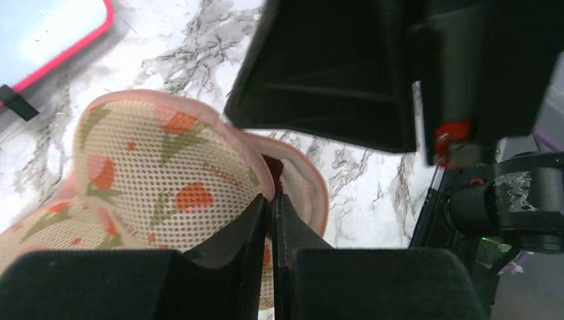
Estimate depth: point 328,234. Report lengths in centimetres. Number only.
32.2
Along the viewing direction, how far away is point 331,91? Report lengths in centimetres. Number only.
9.1
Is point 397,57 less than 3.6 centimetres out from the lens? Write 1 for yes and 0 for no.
0
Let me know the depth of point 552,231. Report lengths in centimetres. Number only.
23.9
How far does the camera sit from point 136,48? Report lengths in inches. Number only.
12.5
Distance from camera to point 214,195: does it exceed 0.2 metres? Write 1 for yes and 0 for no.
0
